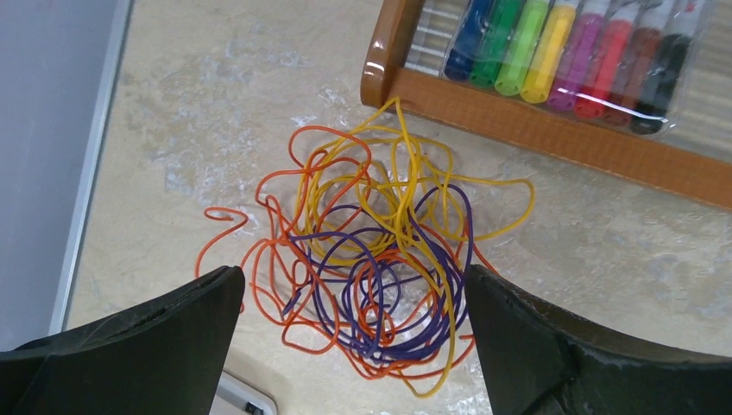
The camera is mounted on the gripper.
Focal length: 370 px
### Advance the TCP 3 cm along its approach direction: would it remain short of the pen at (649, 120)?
Yes

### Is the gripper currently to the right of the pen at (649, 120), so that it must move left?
No

